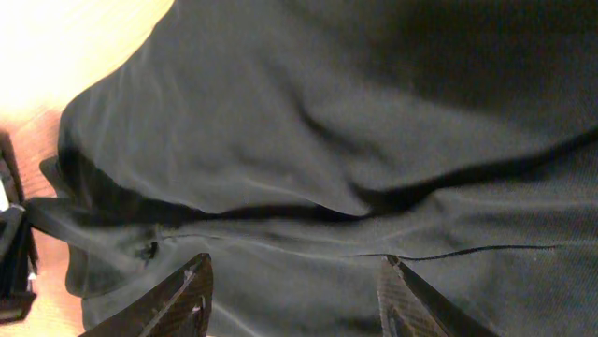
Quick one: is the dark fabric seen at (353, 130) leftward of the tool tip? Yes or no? No
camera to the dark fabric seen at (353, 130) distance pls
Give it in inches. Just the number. 7.1
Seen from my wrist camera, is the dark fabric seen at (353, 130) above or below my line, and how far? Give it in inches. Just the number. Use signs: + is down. -0.6
